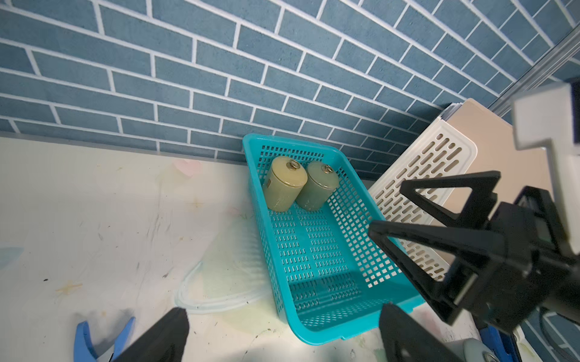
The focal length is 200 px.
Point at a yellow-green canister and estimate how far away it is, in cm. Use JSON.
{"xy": [287, 176], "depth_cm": 39.4}
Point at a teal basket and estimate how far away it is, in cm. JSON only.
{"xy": [335, 278], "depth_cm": 40.4}
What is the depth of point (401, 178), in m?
0.42
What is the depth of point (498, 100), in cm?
58.3
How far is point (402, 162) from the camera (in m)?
0.41
